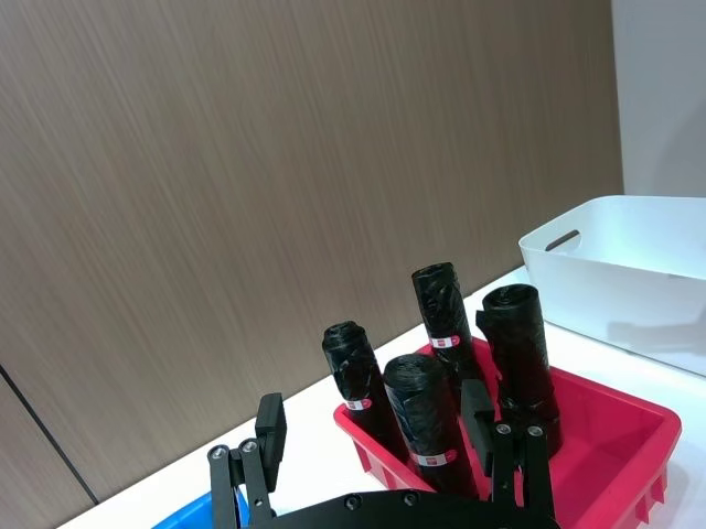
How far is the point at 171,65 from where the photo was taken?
47.1cm

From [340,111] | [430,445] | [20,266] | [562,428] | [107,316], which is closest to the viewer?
[430,445]

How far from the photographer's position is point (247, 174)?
529mm

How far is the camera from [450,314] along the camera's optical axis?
1.457 feet

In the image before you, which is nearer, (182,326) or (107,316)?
(107,316)

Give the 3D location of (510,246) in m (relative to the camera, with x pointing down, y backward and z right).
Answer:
(-0.021, -0.745, 0.266)

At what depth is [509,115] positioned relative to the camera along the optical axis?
0.69 metres

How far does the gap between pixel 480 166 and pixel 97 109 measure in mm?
520

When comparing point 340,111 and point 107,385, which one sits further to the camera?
point 340,111

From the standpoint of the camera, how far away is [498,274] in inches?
29.35

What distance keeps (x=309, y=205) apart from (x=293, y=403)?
0.27 m

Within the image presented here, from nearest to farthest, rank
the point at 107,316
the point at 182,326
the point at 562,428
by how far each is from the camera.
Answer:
the point at 562,428 → the point at 107,316 → the point at 182,326

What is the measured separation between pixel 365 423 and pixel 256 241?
262 millimetres

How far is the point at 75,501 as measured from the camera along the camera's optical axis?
506 mm

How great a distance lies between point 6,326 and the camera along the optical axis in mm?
446

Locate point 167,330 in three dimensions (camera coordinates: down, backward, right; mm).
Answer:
(86, -519, -225)

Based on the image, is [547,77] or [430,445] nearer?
[430,445]

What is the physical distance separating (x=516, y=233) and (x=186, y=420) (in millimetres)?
584

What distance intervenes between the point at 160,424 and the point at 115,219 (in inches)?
10.10

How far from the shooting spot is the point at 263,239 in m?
0.55

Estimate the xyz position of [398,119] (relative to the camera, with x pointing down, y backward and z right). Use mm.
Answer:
(-194, -605, 61)

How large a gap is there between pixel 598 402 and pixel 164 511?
0.46m

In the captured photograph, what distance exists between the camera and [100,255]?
47.4cm
